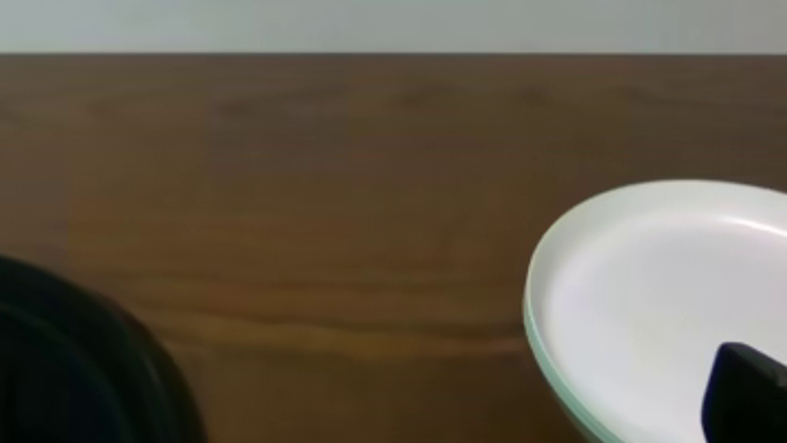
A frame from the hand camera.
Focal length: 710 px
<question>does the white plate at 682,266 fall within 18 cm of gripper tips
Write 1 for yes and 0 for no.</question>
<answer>0</answer>
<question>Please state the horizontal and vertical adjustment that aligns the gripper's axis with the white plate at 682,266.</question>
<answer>right 17.0 cm; down 13.2 cm</answer>
